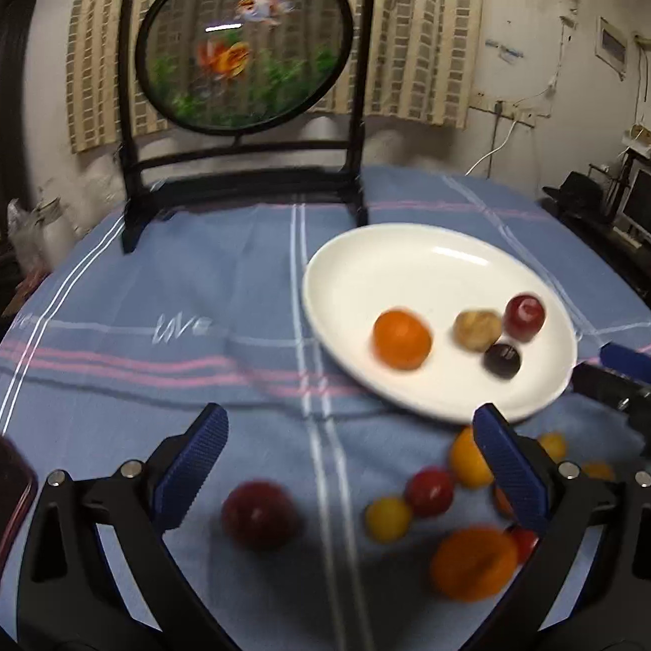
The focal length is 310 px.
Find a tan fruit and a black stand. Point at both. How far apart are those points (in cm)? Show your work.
Tan fruit: at (477, 330), depth ≈ 22.1 cm
Black stand: at (249, 190), depth ≈ 41.0 cm
Gap across the image ≈ 31.4 cm
Depth gap = 41.0 - 22.1 = 18.9 cm
Distance = √(gap across the image² + depth gap²) = √(31.4² + 18.9²) = 36.6 cm
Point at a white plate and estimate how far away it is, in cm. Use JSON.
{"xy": [399, 261], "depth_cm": 33.0}
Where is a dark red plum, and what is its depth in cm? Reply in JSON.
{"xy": [259, 515], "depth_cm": 12.0}
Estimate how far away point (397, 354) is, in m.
0.208
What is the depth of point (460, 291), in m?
0.307
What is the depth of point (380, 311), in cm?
27.4
